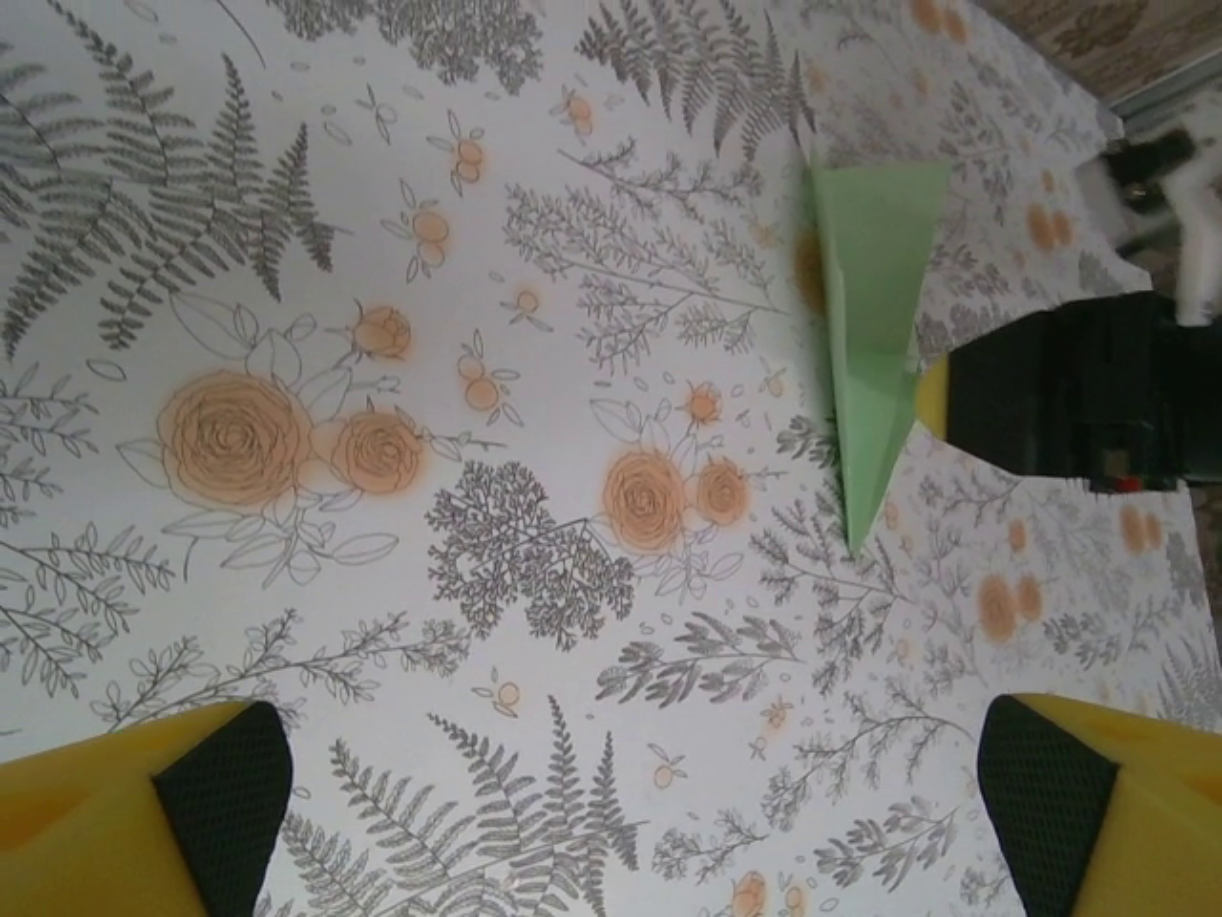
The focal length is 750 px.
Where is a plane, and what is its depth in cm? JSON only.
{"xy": [873, 287], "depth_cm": 37.0}
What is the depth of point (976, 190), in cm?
50.8
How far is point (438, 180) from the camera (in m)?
0.266
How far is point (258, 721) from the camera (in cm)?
8.8
